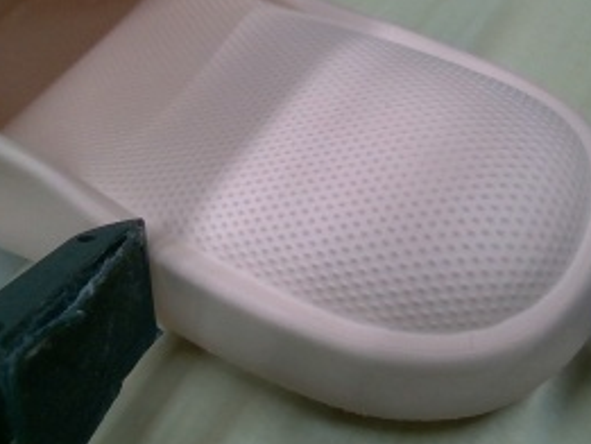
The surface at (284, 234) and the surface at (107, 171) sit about 5.0 cm from each other.
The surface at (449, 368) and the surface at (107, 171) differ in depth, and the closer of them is the surface at (449, 368).
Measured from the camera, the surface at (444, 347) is 8.6 cm away.
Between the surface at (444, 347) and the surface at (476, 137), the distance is 4.8 cm.
